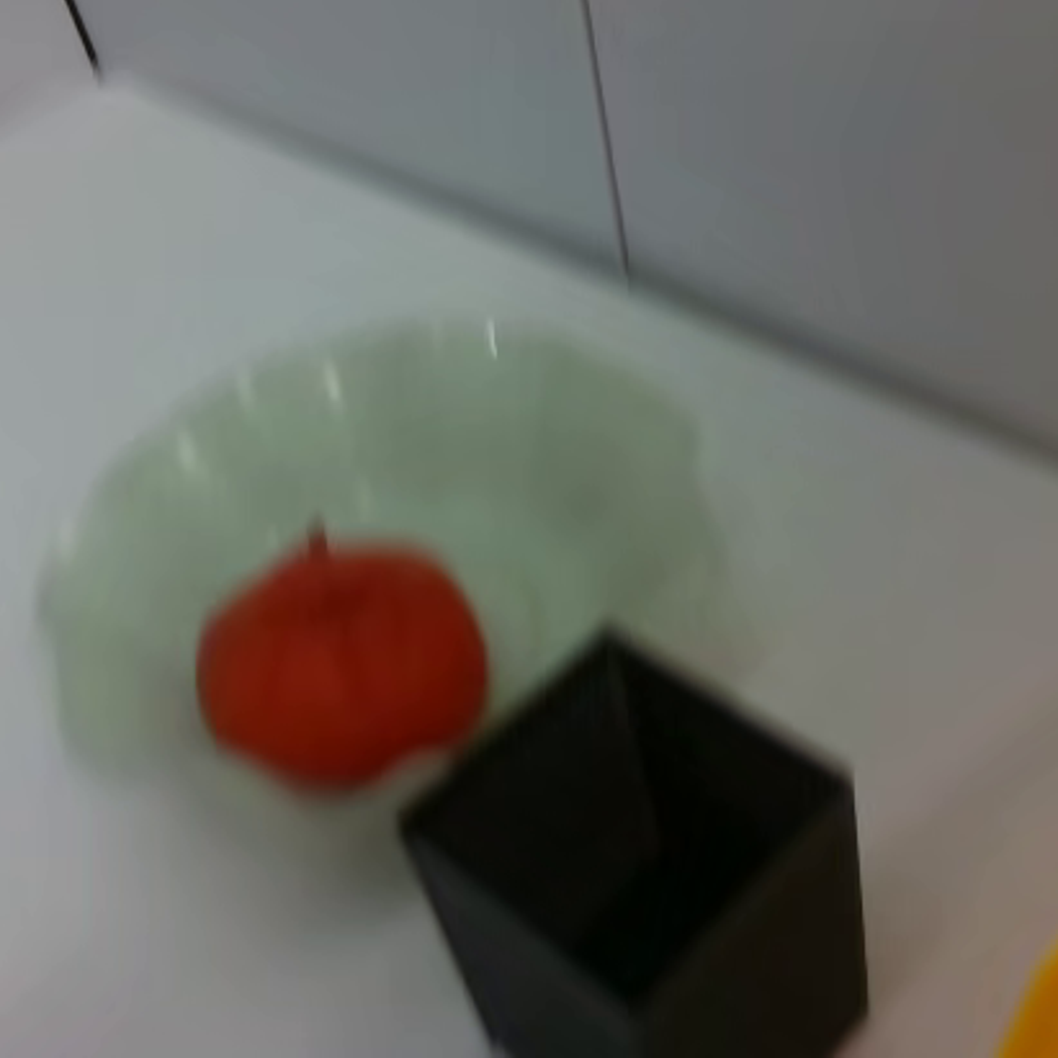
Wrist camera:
[request] Before I do anything, I need to know how wide the orange at (341, 657) is.
[reply] Approx. 8 cm.
[request] depth from camera for the pen holder at (644, 889)
[reply] Approx. 43 cm.
[request] what depth is the orange at (341, 657) at
[reply] Approx. 46 cm.
[request] distance the pen holder at (644, 889) and the orange at (341, 657)
[reply] Approx. 11 cm.
